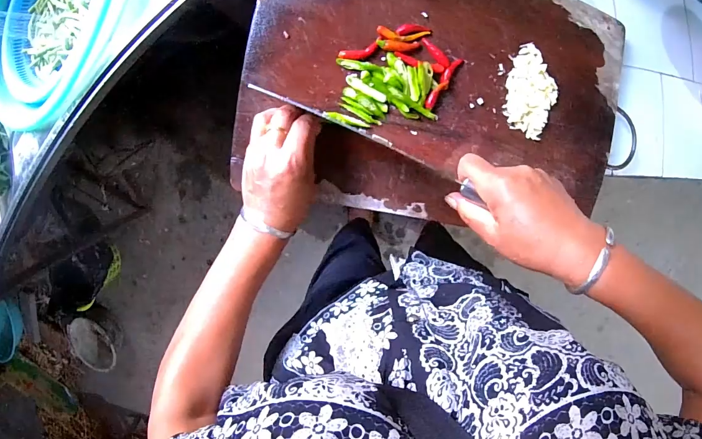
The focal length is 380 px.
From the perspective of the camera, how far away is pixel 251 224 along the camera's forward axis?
1.173ft

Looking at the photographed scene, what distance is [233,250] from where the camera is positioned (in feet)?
1.126

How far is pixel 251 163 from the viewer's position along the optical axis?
342 mm

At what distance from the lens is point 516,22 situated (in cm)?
34.6

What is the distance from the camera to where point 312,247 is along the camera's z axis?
1.310 m

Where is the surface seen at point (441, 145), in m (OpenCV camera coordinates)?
(0.091, -0.077, 0.382)

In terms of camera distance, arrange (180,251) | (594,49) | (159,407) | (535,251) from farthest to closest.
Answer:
(180,251) > (594,49) > (159,407) > (535,251)

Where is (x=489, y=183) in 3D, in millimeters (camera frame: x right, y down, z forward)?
(101, -28, 268)

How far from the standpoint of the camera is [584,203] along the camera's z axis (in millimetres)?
384

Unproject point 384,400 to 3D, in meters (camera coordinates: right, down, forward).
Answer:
(0.016, 0.093, 0.182)

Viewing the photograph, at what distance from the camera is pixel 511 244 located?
0.861 feet

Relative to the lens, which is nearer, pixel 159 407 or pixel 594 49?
pixel 159 407

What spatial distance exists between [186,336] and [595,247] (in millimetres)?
339

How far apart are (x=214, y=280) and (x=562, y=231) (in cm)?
29.1

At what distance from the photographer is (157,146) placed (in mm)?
1169

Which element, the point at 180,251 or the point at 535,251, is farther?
the point at 180,251

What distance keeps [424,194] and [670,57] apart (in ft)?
1.398

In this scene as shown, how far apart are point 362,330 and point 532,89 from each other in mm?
293

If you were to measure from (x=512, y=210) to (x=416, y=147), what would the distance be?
0.505ft

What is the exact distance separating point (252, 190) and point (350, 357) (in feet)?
0.576

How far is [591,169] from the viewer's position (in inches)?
14.62

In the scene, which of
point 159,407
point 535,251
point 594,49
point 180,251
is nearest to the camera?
point 535,251

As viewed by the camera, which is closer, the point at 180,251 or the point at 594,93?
the point at 594,93
